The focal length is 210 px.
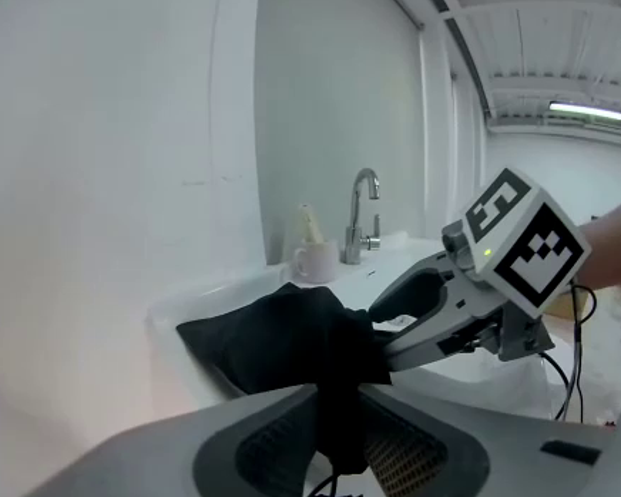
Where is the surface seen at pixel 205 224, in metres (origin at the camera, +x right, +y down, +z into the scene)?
(-0.193, -0.048, 0.386)

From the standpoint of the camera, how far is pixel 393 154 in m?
1.120

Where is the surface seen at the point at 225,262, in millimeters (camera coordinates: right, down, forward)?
(-168, 26, 417)

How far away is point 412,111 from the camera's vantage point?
1.281 meters

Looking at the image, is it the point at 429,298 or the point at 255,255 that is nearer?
the point at 429,298

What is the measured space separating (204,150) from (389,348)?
42.7 cm

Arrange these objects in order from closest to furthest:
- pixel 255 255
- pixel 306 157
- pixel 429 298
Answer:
pixel 429 298 < pixel 255 255 < pixel 306 157

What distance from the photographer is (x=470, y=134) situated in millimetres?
2129

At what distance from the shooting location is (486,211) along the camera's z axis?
0.127 m

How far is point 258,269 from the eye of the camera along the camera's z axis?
0.464m

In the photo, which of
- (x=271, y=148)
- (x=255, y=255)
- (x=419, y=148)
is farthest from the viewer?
(x=419, y=148)

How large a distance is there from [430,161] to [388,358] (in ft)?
5.984

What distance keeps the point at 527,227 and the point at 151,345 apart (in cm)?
50.7

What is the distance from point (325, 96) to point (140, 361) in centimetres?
91.7

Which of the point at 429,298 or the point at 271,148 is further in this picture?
the point at 271,148

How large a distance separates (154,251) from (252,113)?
329 mm

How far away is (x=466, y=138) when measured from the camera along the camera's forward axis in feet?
7.059

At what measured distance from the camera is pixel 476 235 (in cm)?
12.6

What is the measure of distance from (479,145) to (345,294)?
3.544 meters

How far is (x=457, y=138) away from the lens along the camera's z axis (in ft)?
7.131

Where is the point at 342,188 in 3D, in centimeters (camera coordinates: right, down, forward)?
(12.1, -23.3, 82.2)

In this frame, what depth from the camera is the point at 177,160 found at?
1.120 feet

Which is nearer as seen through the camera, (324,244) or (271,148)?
(324,244)
